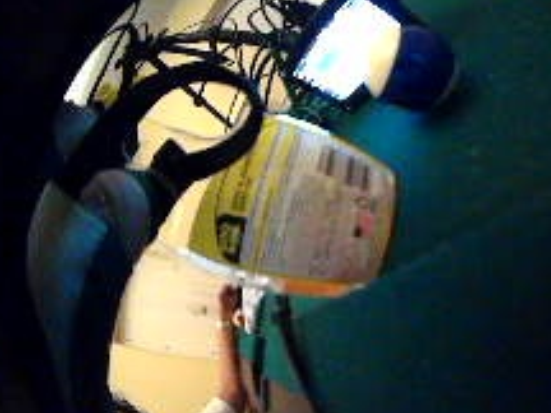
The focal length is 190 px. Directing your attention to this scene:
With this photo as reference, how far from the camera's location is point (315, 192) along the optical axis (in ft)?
0.299

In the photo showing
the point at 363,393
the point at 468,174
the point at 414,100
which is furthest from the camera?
the point at 414,100

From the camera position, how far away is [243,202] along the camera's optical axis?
0.086m

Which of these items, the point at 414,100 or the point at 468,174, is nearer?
the point at 468,174

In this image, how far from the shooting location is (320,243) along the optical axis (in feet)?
0.296

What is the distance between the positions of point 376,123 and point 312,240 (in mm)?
145

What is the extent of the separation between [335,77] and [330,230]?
0.192m

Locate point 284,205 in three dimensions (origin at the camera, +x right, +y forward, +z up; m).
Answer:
(0.004, 0.088, 0.001)

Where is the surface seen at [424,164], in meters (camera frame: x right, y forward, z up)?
(0.085, 0.092, 0.029)

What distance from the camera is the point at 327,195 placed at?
0.092 metres

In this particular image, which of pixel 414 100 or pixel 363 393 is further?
pixel 414 100

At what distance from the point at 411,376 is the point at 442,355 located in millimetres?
11

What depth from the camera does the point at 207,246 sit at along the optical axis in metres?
0.084

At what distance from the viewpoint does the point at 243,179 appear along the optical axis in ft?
0.284

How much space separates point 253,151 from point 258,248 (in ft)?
0.141

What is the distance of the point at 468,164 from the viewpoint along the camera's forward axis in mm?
63

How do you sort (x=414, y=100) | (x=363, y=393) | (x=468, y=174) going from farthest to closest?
(x=414, y=100), (x=468, y=174), (x=363, y=393)

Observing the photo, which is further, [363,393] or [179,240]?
[179,240]

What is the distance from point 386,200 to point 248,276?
0.284ft

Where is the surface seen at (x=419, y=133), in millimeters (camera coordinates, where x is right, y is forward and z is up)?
(91, 103, 54)

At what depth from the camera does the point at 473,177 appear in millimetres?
58

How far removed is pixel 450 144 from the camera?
0.251 feet

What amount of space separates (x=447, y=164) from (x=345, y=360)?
0.108 meters
